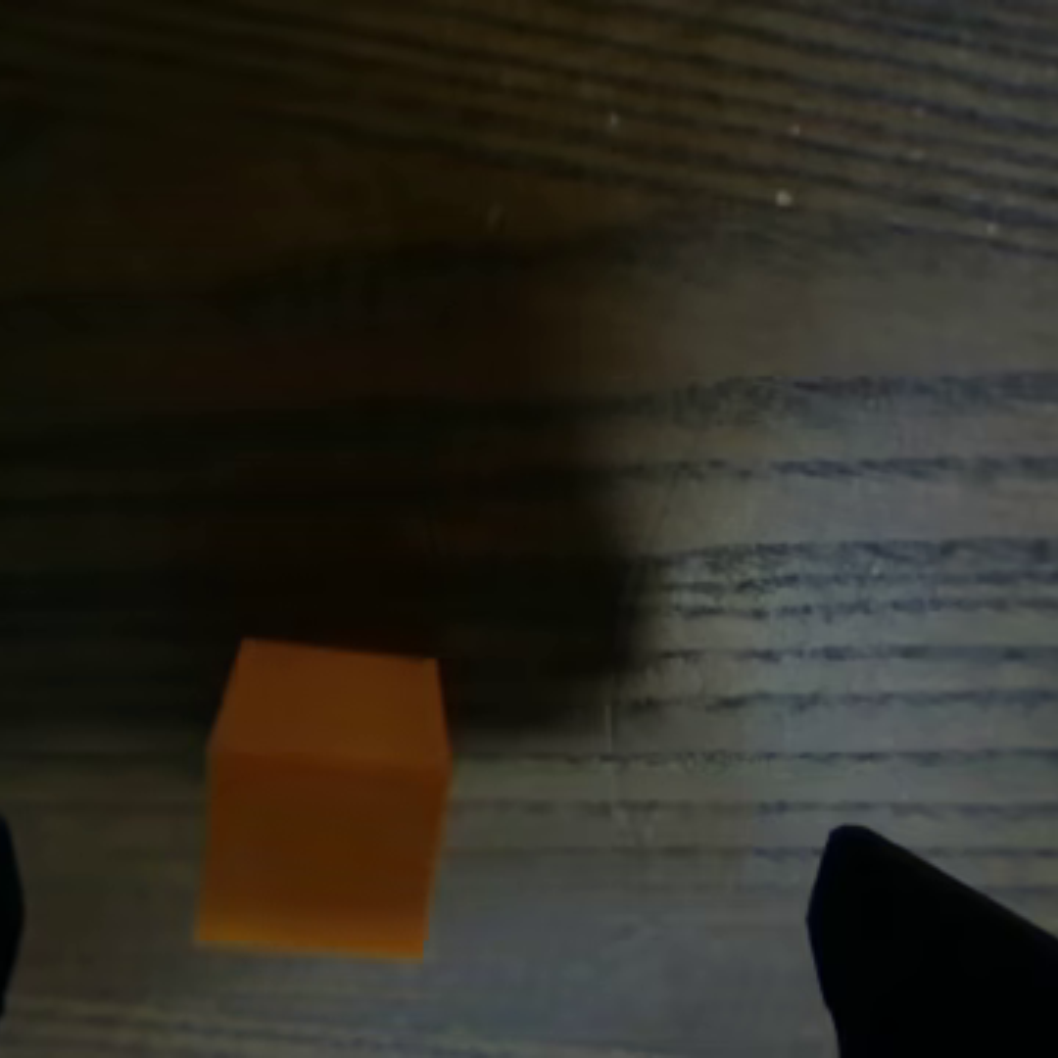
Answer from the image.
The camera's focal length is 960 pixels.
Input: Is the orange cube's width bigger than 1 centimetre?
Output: yes
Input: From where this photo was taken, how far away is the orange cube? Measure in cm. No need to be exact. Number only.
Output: 10
